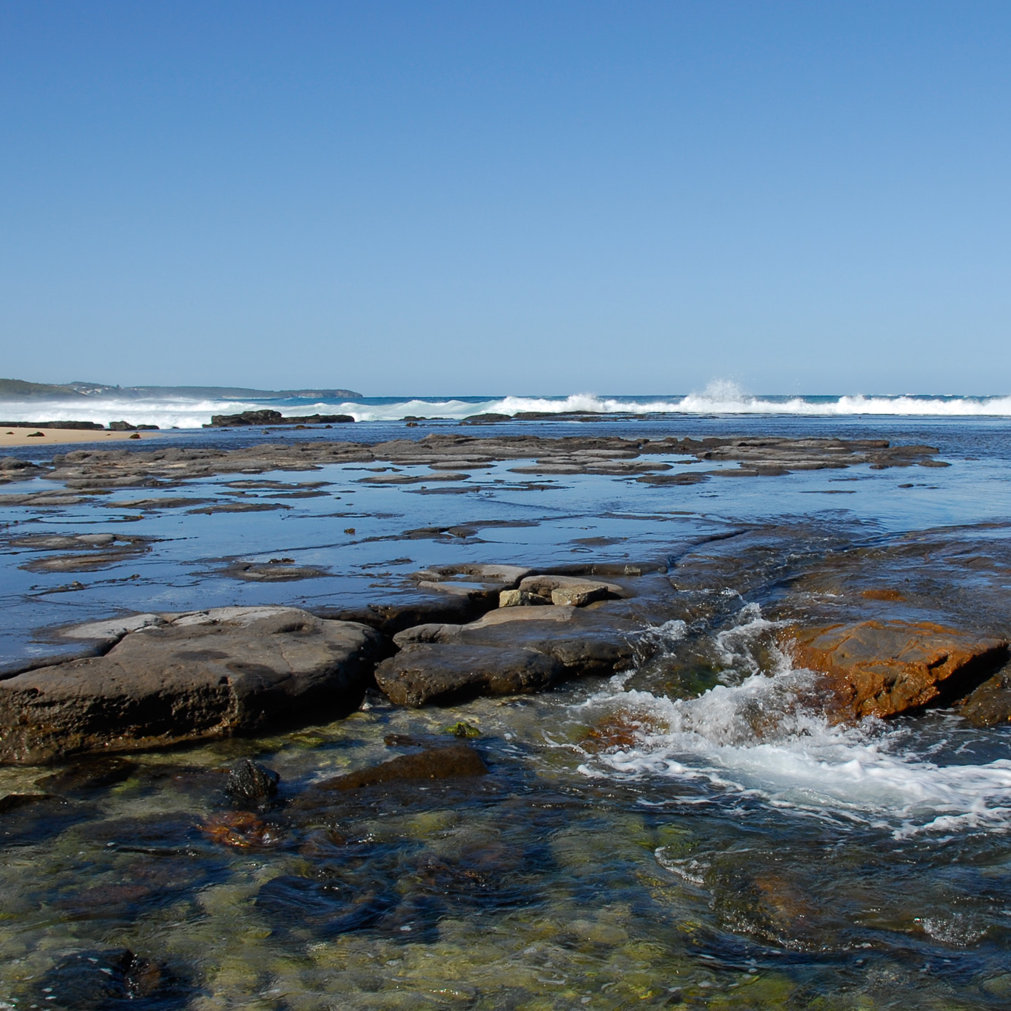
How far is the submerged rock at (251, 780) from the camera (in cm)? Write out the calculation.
Endpoints: (225, 784), (278, 783)
Actual size ≈ 25.6 cm
Apparent size = sqrt((278 - 225)^2 + (784 - 783)^2) = 53 px
Focal length ≈ 980 px
Distance from the camera = focal length * actual size / apparent size = 980 * 25.6 / 53 = 473.4 cm
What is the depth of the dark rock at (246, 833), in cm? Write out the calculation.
Endpoints: (204, 819), (280, 841)
Actual size ≈ 35.0 cm
Apparent size = sqrt((280 - 204)^2 + (841 - 819)^2) = 79 px
Distance from the camera = focal length * actual size / apparent size = 980 * 35.0 / 79 = 434.2 cm
